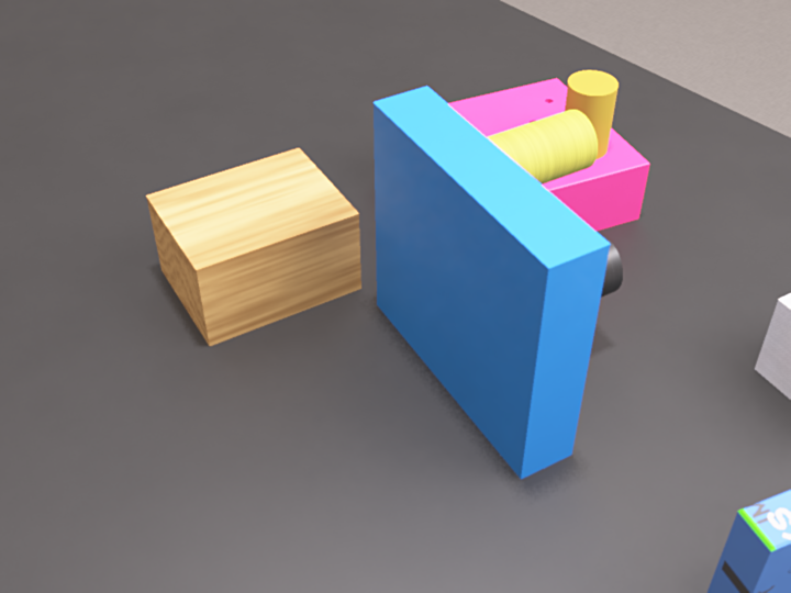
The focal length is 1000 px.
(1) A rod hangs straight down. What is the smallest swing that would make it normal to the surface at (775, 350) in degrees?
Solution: approximately 90°
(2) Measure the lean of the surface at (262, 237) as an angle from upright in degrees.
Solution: approximately 90°
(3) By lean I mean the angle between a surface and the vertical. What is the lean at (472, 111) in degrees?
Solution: approximately 90°
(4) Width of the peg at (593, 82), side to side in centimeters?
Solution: approximately 2.3 cm
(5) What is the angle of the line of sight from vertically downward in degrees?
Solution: approximately 48°
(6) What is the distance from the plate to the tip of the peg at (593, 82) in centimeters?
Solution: approximately 3.6 cm
